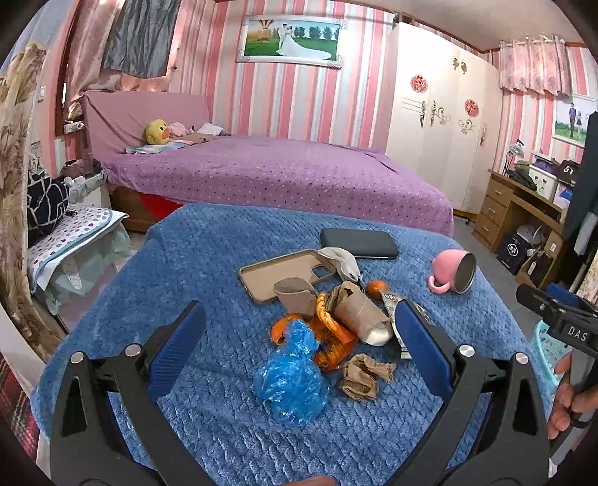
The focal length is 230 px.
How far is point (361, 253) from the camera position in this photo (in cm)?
42.1

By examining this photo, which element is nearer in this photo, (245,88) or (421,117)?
(421,117)

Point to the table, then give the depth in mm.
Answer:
[209, 262], 359 mm

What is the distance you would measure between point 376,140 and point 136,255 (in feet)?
9.26

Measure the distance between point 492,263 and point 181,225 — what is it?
2.21 metres

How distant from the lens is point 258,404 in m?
0.17

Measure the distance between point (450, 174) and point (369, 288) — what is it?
2633 mm

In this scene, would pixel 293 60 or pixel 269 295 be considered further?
pixel 293 60

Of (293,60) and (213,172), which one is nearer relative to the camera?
(213,172)

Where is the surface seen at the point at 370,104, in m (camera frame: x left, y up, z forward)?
(-0.906, 1.690, 2.464)

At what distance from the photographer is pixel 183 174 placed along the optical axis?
3.392 feet

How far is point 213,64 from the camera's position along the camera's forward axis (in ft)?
7.39

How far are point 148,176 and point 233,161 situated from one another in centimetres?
49.3

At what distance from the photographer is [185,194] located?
3.498 ft

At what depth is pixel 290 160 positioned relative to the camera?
1253mm

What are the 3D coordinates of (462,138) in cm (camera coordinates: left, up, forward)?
(-190.0, 115.0, 199.3)

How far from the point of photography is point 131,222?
3.843 feet

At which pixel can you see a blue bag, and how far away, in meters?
[290, 380], 0.166 meters

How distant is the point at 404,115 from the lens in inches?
78.01
